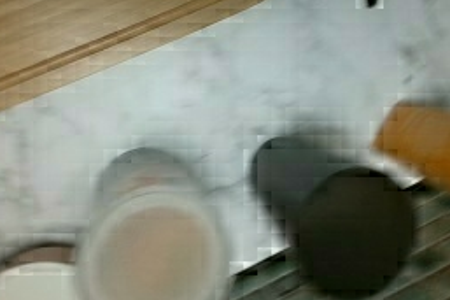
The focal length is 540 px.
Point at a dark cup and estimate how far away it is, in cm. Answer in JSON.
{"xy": [344, 211], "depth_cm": 35.7}
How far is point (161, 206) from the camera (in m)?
0.348
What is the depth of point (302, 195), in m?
0.361
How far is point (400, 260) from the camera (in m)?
0.375
